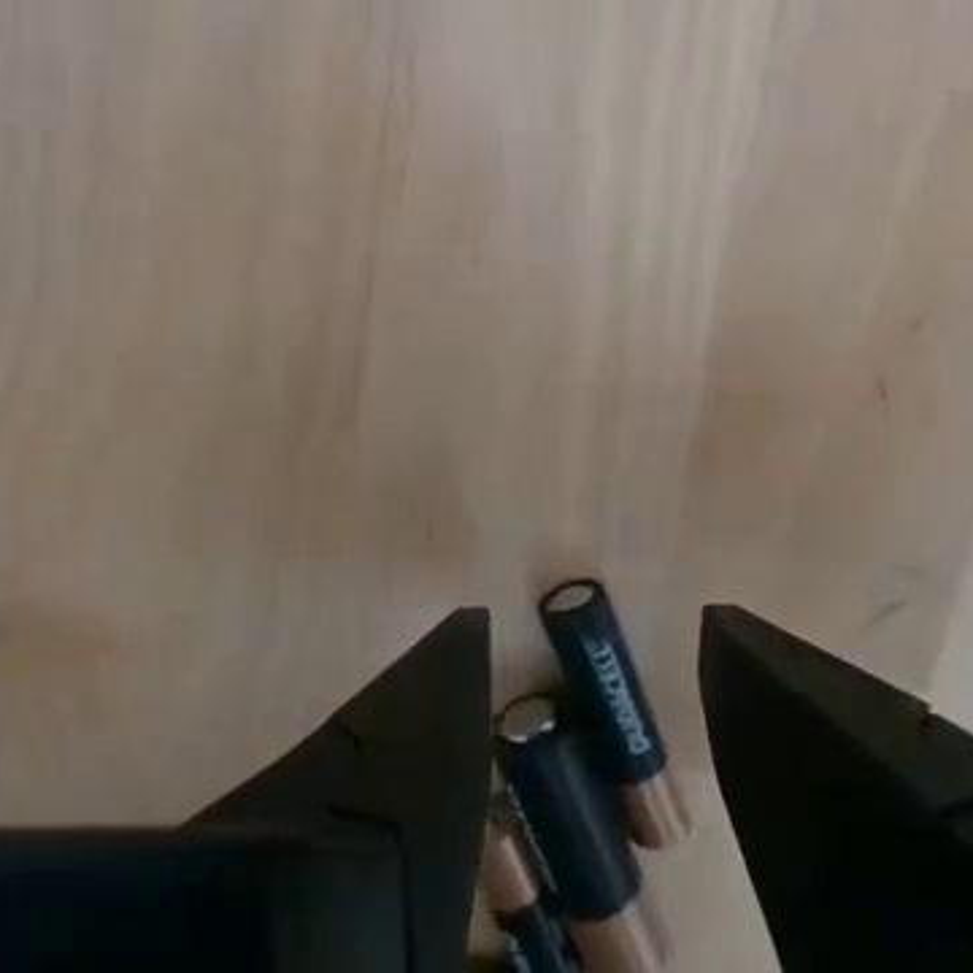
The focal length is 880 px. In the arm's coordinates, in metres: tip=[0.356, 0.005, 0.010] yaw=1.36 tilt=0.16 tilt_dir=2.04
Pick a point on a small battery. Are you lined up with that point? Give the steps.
Small battery: pixel (574, 609)
Going straight down, the gripper lands at: (576, 602)
Offset right in the picture ≈ -0.001 m
Offset up in the picture ≈ -0.001 m
Picture right, in the arm's axes = (cos(yaw), sin(yaw)) = (cos(1.36), sin(1.36)) = (0.209, 0.978)
Picture up, in the arm's axes = (-sin(yaw), cos(yaw)) = (-0.978, 0.209)
Move = offset right · picture right + offset up · picture up = -0.001 · (0.209, 0.978) + (-0.001) · (-0.978, 0.209) = (0.001, -0.001) m
Goal = tip + move = (0.356, 0.005) + (0.001, -0.001) = (0.357, 0.004) m
Length of the move = √(0.001² + (-0.001)²) = 0.001 m
Lined up (within 0.02 m)? 0.001 < 0.02, so yes
